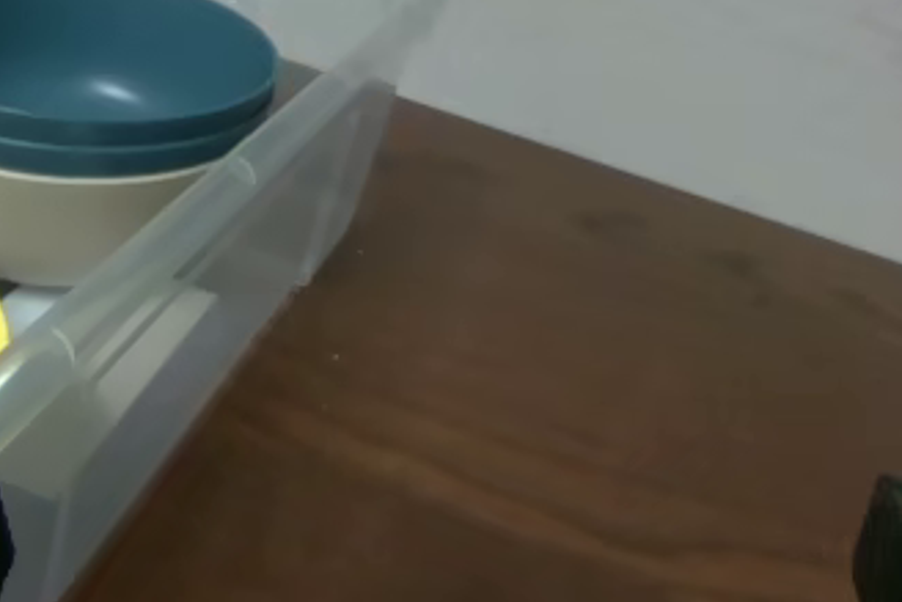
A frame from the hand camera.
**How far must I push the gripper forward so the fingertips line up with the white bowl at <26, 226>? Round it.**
0.22 meters.

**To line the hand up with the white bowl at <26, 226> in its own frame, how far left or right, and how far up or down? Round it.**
Left 0.14 meters, down 0.07 meters.

